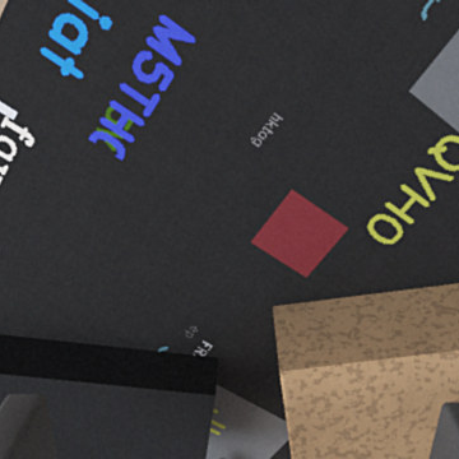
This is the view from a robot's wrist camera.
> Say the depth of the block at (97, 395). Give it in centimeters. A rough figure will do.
16 centimeters
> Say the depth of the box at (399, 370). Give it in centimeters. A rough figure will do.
14 centimeters
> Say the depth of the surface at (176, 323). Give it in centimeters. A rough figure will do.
17 centimeters
